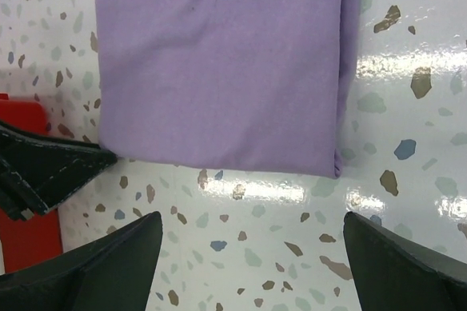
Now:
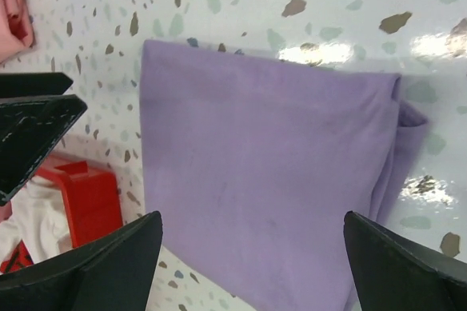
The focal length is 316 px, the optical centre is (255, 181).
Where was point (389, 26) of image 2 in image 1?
out of view
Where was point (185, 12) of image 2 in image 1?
out of view
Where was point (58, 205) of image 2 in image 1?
out of view
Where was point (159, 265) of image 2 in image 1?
[96, 210]
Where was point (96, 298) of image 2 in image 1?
on the gripper
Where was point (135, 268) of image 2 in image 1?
on the gripper
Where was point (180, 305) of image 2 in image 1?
hidden
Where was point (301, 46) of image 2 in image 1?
out of view
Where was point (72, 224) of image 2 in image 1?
out of view
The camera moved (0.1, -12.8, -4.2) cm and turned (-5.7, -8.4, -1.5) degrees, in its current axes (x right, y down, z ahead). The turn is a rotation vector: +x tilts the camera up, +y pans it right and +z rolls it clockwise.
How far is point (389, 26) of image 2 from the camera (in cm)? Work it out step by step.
Match in image 1: out of view, so can't triangulate
Depth by eye ~ 20.8 cm
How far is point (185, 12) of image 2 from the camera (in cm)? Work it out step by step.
Match in image 1: out of view, so can't triangulate
Depth by eye ~ 30.0 cm
